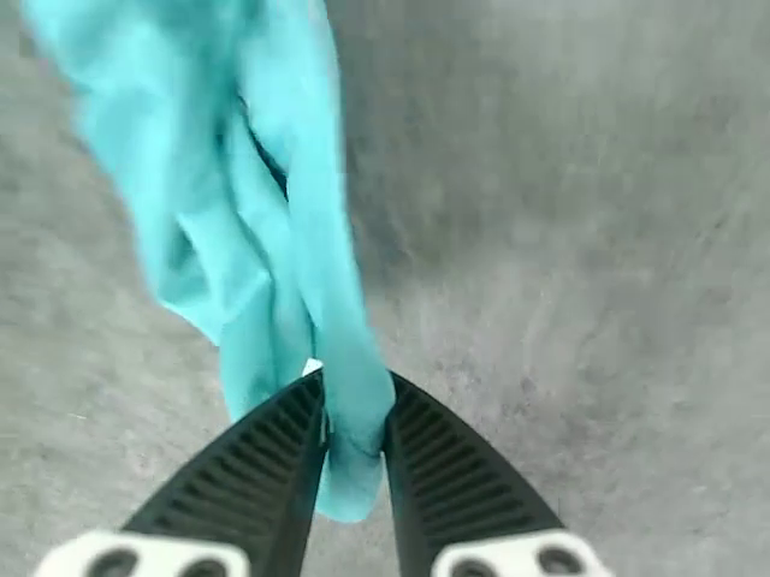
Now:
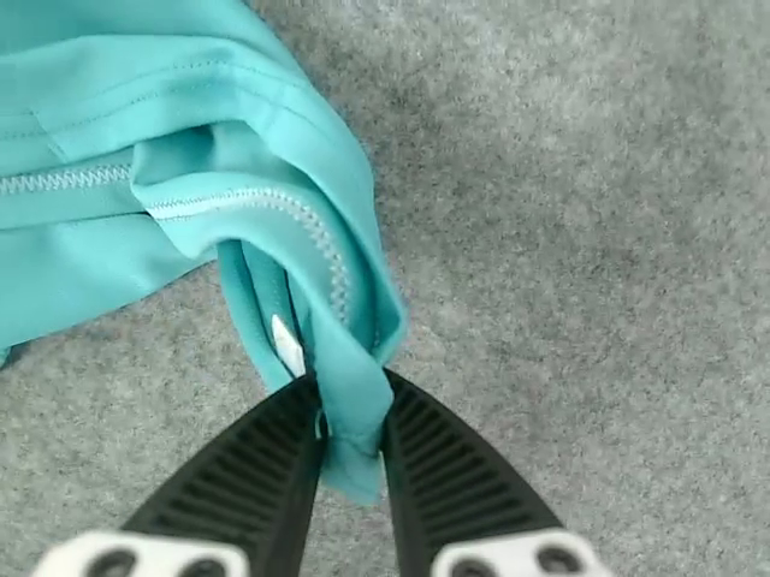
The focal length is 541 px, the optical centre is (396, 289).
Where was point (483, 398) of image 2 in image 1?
[576, 323]
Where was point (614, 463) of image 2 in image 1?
[739, 363]
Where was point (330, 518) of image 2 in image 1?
hidden
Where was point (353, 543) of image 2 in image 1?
hidden
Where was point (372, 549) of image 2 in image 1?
hidden
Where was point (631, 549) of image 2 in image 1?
out of view
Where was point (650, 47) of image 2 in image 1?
out of view
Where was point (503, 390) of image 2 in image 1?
[597, 309]
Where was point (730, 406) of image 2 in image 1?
out of view
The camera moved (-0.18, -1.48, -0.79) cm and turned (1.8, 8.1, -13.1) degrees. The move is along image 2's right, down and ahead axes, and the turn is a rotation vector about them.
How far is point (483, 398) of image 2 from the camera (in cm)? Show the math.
Match in image 1: (576, 323)
Lens distortion: small
Without the rotation = (576, 323) rotated by (-1.8, -8.1, 13.1) degrees = (482, 369)
Disparity in y = 369 − 398 = -29 px
Pixels from centre = 369 − 289 = 80 px
Depth = (focal length × move down − pixels from centre × move ahead) ÷ disparity = (541 × (-1.48) − 80 × (-0.79)) ÷ (-29) = (-800.68 − (-63.2)) ÷ (-29) = -737.48 ÷ (-29) = 25.4 cm
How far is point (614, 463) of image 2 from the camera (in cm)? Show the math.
Match in image 1: (739, 363)
Lens distortion: small
Without the rotation = (739, 363) rotated by (-1.8, -8.1, 13.1) degrees = (617, 437)
Disparity in y = 437 − 463 = -26 px
Pixels from centre = 437 − 289 = 148 px
Depth = (focal length × move down − pixels from centre × move ahead) ÷ disparity = (541 × (-1.48) − 148 × (-0.79)) ÷ (-26) = (-800.68 − (-116.92)) ÷ (-26) = -683.76 ÷ (-26) = 26.3 cm
